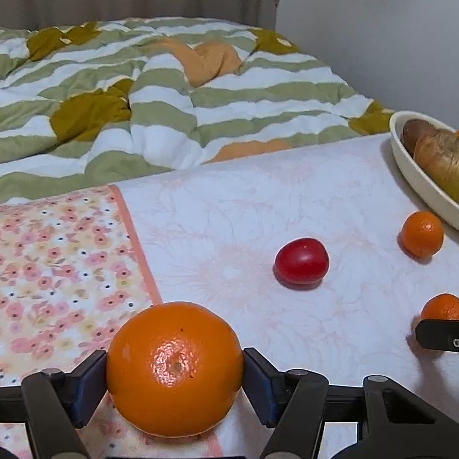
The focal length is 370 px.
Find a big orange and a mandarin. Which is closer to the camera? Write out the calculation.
Big orange: pixel (175, 362), depth ~ 12.9 cm
Mandarin: pixel (421, 231), depth ~ 23.2 cm
Compare the depths: 12.9 < 23.2
Answer: big orange
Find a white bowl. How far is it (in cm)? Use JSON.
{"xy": [440, 202], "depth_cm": 25.9}
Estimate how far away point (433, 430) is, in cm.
6.1
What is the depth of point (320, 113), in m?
0.631
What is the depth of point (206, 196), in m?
0.263
